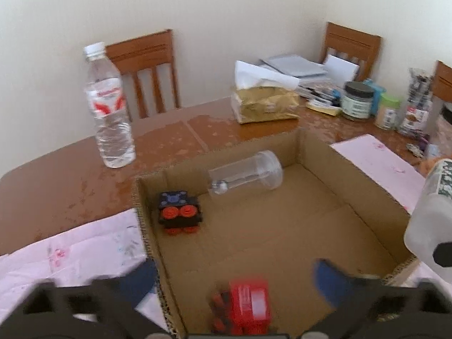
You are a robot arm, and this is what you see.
Judging by the image, how wide do you think the black-and-red toy car near (179, 209) is?
1: 4.9 centimetres 2: 9.0 centimetres
1
If you stretched a string from the cardboard box near (328, 211) straight to the black-and-red toy car near (179, 209), how long would it be?
1: 9.2 centimetres 2: 18.7 centimetres
2
